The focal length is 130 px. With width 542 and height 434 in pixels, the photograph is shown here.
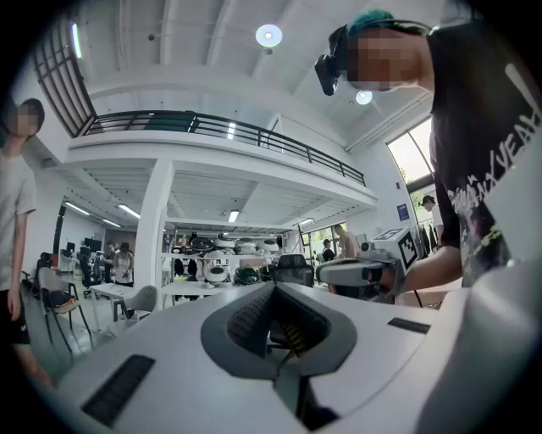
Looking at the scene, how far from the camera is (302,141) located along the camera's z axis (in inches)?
128.80

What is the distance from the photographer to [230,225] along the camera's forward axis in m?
1.705

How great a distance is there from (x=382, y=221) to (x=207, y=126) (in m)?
5.281

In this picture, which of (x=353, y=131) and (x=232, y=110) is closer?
(x=232, y=110)

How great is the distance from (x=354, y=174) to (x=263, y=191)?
3.125 metres

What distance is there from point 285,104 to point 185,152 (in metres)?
3.322

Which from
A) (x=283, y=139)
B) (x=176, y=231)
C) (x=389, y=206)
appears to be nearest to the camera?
(x=176, y=231)

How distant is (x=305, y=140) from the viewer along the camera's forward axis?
10.906 feet

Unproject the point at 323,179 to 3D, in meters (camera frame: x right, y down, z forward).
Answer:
(1.043, -0.839, 2.518)

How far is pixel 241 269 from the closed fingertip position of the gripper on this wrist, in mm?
1924

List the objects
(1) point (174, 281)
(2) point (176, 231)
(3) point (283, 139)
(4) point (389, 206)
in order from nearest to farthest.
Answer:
1. (1) point (174, 281)
2. (2) point (176, 231)
3. (3) point (283, 139)
4. (4) point (389, 206)

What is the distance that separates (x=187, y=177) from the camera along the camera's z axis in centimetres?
215.3

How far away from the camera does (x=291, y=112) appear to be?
315.6 centimetres

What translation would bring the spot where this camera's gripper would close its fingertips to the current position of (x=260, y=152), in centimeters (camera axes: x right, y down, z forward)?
(-20.9, -111.5, 177.1)

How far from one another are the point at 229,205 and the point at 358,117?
5.457 meters

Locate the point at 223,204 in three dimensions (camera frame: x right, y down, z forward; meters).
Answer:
(-1.401, -0.410, 3.440)

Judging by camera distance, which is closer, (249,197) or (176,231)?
(176,231)

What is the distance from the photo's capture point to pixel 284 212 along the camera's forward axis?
14.289ft

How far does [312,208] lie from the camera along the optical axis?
3.786 m

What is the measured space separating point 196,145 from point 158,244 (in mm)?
1414

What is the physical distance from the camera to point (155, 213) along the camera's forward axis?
1.172 metres

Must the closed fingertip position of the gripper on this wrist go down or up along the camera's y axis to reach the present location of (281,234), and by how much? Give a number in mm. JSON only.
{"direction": "down", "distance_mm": 263}

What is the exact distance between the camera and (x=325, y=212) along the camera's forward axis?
4.679m

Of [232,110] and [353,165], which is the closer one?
[232,110]

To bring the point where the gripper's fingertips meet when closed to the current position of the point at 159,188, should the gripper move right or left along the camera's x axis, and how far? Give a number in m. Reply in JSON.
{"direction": "left", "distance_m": 1.394}

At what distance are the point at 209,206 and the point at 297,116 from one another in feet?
12.367

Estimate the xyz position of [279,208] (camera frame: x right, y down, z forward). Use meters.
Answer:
(0.209, -0.350, 3.962)
